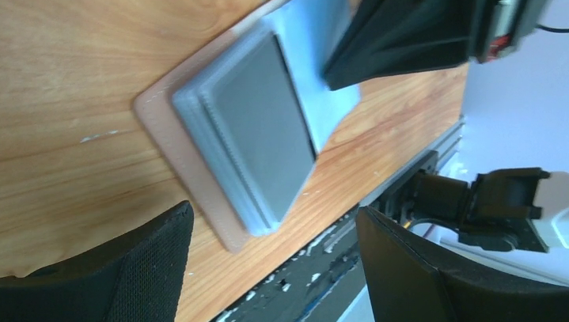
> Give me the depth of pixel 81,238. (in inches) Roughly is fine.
about 5 inches
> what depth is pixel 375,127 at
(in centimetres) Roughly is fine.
about 32 centimetres
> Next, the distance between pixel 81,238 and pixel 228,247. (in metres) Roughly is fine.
about 0.08 metres
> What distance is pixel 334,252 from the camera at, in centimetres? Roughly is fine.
about 31 centimetres
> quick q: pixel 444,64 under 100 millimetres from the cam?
no
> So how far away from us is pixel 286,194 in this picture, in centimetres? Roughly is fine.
about 19 centimetres
